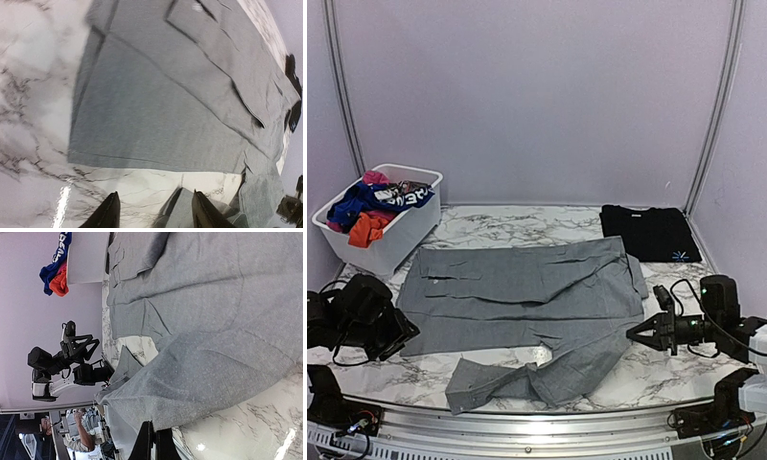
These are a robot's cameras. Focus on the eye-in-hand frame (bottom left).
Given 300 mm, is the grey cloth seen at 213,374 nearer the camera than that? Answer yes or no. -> Yes
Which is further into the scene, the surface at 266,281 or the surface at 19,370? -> surface at 19,370
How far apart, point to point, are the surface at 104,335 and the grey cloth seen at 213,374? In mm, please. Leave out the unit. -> 675
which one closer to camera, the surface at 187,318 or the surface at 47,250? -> surface at 187,318
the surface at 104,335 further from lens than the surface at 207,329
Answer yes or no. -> Yes
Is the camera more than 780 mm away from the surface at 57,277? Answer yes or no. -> No
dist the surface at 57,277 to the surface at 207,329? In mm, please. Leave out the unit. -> 587
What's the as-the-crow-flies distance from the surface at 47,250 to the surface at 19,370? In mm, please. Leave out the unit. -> 651
